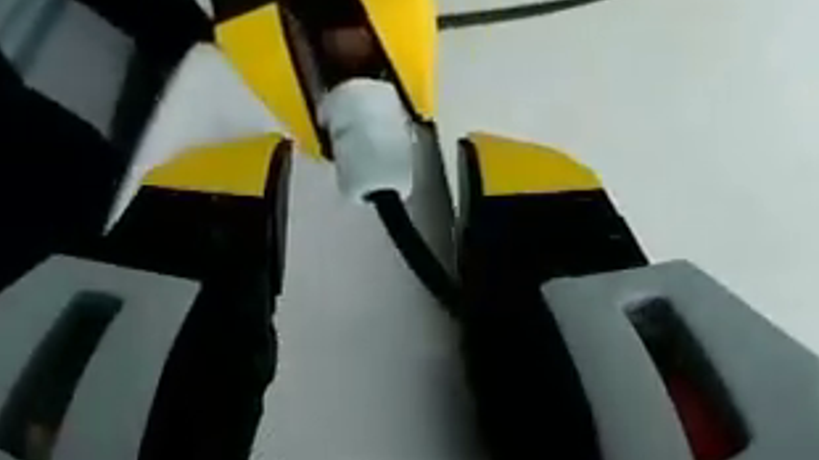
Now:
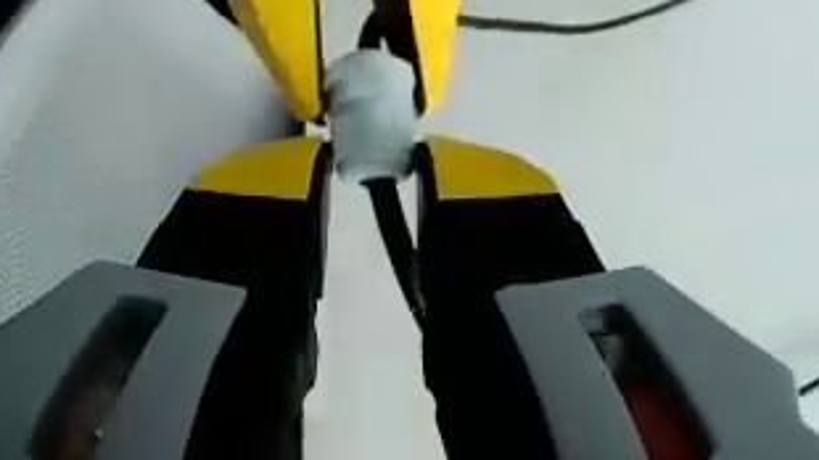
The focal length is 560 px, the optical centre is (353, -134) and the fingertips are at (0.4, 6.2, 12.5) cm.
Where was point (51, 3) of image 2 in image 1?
[160, 133]
